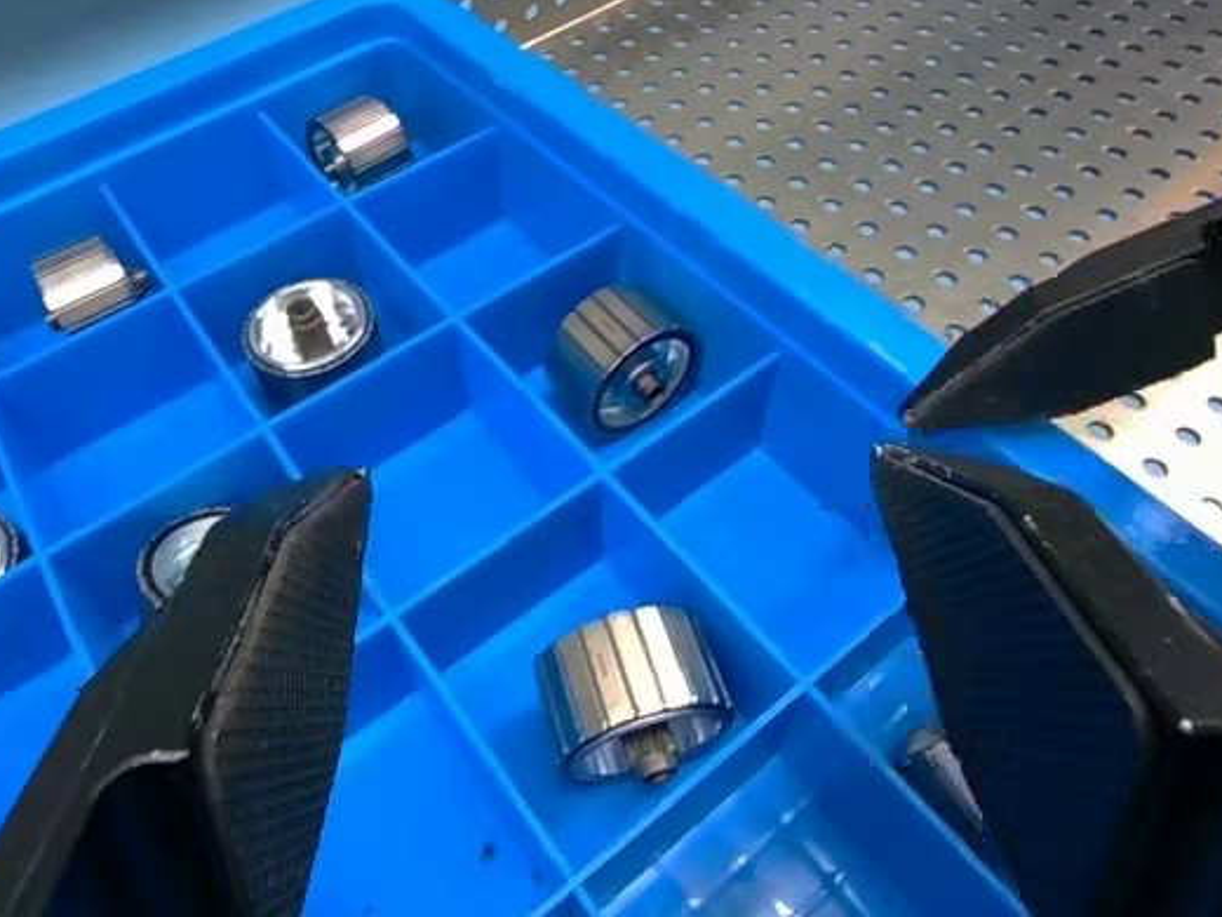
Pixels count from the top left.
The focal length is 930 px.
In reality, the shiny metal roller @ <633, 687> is 32 mm wide.
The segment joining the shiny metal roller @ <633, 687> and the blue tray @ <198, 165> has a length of 198 mm.
